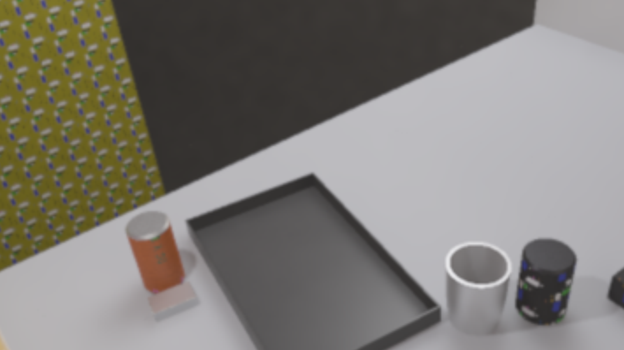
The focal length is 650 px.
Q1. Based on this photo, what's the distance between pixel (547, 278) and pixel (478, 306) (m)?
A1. 0.100 m.

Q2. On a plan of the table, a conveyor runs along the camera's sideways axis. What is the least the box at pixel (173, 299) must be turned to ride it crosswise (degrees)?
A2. 67 degrees.

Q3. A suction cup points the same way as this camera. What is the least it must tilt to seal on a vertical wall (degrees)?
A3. 36 degrees.

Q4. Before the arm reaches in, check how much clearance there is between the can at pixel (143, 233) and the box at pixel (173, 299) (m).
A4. 0.009 m.

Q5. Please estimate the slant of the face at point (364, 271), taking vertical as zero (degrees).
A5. 90 degrees.

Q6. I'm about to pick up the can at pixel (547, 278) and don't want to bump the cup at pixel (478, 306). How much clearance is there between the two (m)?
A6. 0.019 m.

